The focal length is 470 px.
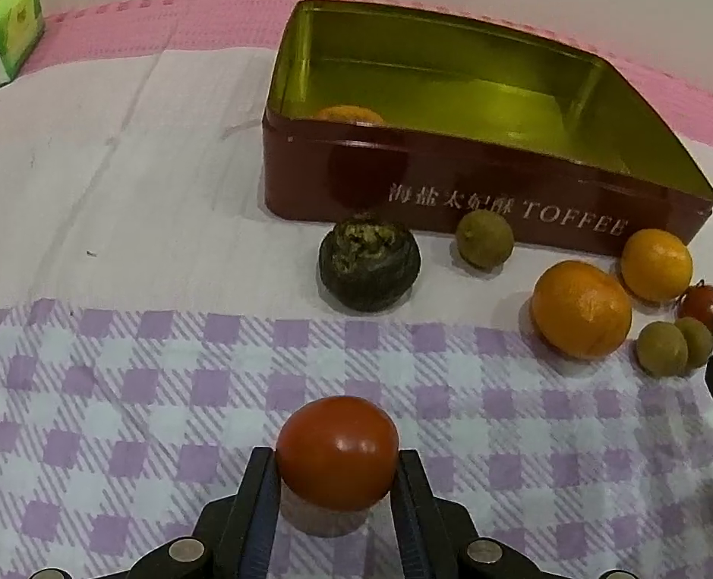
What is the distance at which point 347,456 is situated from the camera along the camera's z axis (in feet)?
0.337

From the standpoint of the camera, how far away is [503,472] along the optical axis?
0.475ft

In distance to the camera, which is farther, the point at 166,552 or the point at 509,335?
the point at 509,335

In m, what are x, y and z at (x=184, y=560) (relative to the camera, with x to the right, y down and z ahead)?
(-0.030, 0.047, 0.068)

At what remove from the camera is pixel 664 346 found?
6.51 inches

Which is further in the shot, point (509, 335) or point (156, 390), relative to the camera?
point (509, 335)

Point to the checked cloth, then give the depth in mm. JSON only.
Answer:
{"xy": [27, 404], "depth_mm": 134}

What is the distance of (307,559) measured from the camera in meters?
0.120

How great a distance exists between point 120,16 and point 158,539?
469mm

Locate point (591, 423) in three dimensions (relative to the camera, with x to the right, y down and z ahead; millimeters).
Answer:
(93, 50, 160)

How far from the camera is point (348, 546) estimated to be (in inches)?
4.89

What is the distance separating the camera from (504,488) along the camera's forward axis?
14.1 centimetres

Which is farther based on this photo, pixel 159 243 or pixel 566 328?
pixel 159 243

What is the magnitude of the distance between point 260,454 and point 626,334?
0.464 ft

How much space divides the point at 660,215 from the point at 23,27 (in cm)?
50.8

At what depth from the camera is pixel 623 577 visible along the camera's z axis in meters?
0.062

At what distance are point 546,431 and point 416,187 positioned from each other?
0.110 meters

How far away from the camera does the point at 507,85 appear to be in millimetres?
326
